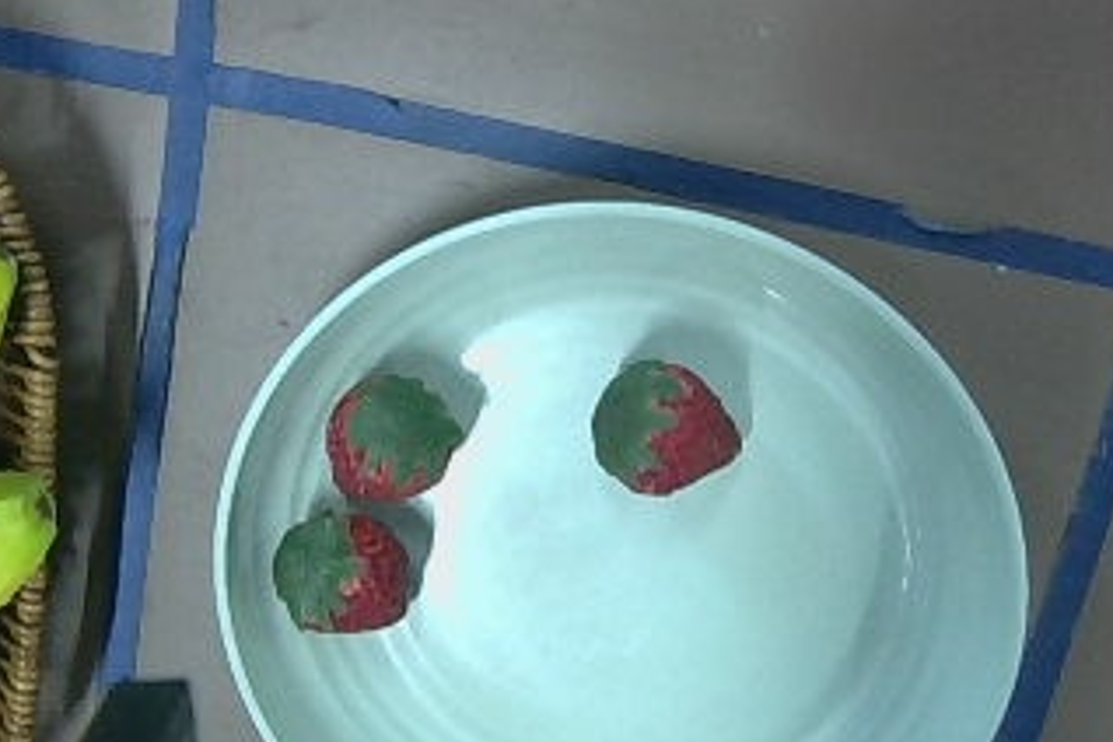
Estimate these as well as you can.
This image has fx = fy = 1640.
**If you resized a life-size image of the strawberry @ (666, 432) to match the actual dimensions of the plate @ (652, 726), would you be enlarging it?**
Yes.

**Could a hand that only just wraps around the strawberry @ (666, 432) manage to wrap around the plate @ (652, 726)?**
No.

